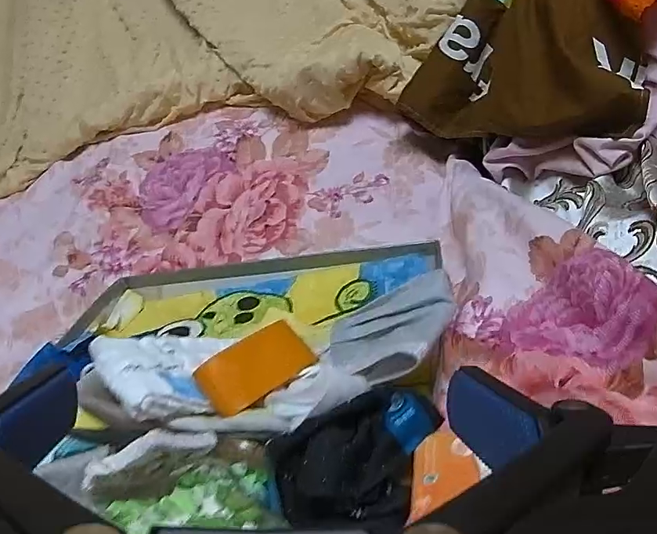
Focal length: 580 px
What distance is the spot at pixel column 302, row 25 from the camera at?
a. 50 cm
b. 82 cm
b.
In terms of distance from the camera, does the spot at pixel column 456, row 101 exceed the spot at pixel column 517, row 128?
a. Yes
b. No
a.
What is the distance between the camera and the spot at pixel column 319, row 19?
a. 149 cm
b. 82 cm
b.
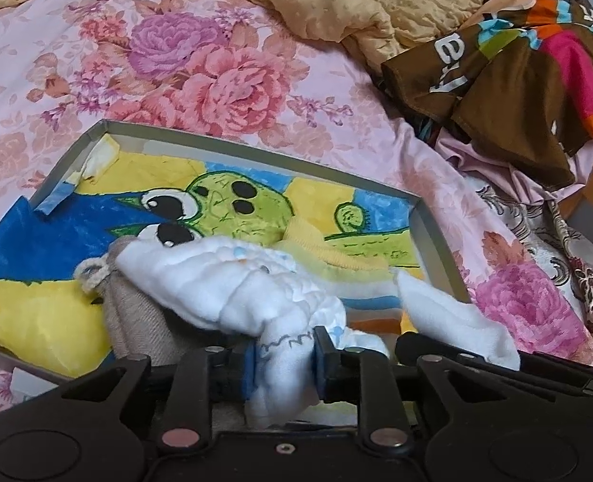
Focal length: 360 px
What distance is the spot at pixel column 470, row 151 from the camera at?
a. 44 cm
b. 22 cm
a.
In terms of distance from the camera, does the spot at pixel column 269, row 28 exceed the spot at pixel column 209, row 141?
a. Yes
b. No
a.
What is the distance between the camera and the spot at pixel column 473, row 252?
a. 36 cm
b. 8 cm
c. 4 cm
d. 17 cm
a.
